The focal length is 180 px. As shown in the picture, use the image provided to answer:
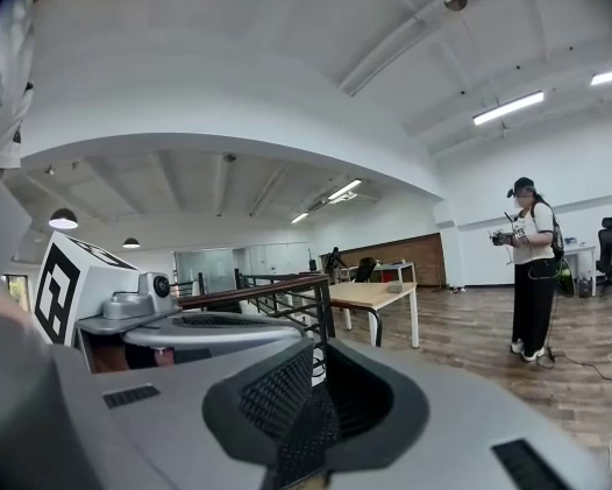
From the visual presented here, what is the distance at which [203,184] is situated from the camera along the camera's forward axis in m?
4.700

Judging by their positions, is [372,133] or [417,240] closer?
[372,133]

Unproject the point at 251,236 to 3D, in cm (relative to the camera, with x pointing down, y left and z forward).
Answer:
(-33.7, 219.0, 696.6)

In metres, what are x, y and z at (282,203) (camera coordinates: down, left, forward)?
(-1.560, 0.890, 6.438)

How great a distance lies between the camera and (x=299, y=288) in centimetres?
134.6

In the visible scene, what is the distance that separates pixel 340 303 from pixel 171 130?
167.7cm

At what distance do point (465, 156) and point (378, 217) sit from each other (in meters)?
2.952

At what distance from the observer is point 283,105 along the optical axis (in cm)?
146.8

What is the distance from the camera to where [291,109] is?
1.509 m

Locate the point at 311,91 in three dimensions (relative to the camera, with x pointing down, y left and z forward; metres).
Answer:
(-1.791, -0.041, 1.691)

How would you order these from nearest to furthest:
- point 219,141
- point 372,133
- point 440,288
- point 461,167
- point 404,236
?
1. point 219,141
2. point 372,133
3. point 461,167
4. point 440,288
5. point 404,236

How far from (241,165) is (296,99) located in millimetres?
2816

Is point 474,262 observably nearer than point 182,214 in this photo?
Yes

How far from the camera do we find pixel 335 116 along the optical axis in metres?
1.823

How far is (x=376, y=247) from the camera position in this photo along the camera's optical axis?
5.475 m

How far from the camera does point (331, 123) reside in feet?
5.757

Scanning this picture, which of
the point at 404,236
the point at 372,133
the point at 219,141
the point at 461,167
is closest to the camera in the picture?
the point at 219,141

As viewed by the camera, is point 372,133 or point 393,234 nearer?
point 372,133

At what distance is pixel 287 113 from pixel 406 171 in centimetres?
204.9

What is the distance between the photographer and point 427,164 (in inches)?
122.04

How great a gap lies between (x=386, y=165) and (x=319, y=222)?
4.820m

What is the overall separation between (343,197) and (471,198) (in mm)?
3161

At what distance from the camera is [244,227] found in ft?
22.652
